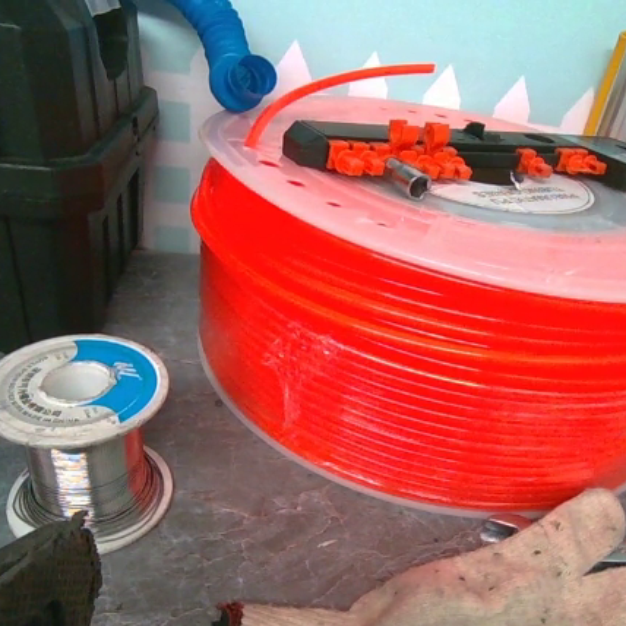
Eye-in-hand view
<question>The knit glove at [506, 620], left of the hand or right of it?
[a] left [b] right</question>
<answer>[b]</answer>
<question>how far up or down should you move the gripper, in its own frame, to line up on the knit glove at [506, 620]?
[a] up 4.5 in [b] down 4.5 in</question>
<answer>[b]</answer>
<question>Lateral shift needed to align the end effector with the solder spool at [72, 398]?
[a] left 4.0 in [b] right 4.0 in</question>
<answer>[a]</answer>
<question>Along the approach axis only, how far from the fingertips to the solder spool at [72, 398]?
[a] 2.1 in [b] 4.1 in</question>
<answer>[b]</answer>
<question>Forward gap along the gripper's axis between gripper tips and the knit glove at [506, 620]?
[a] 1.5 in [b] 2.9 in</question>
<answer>[b]</answer>
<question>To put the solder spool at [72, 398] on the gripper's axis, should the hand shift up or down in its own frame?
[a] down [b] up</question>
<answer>[a]</answer>
